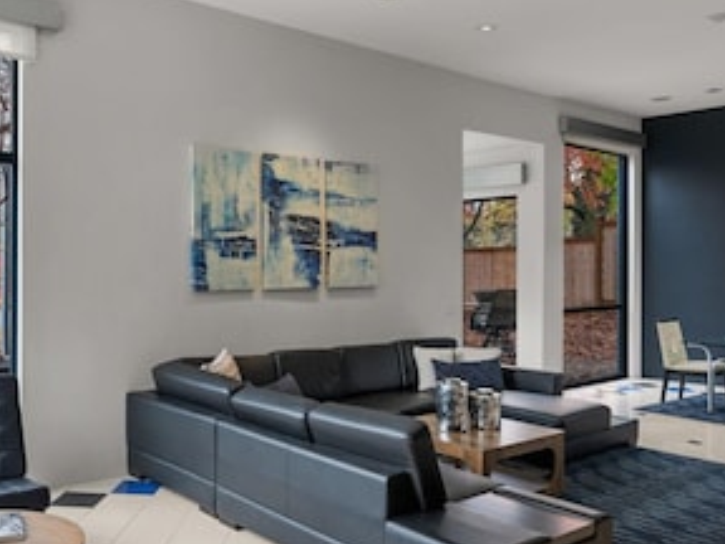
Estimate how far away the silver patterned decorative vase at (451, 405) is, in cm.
464.5
